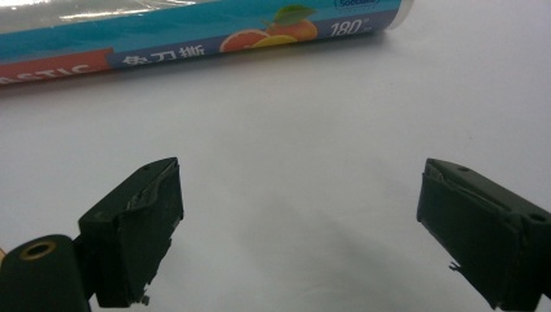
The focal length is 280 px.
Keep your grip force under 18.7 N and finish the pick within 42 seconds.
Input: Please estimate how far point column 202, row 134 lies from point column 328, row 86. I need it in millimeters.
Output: 84
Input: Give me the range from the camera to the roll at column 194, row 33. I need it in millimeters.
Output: 172
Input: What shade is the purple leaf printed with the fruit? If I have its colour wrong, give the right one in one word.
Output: Green
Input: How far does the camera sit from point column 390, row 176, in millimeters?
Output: 144
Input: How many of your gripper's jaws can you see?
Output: I can see two gripper jaws.
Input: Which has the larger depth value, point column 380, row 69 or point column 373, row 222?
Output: point column 380, row 69
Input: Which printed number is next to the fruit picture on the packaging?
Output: The number 180 is printed next to the fruit picture.
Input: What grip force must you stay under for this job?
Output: I must keep my grip force under 18.7 N.
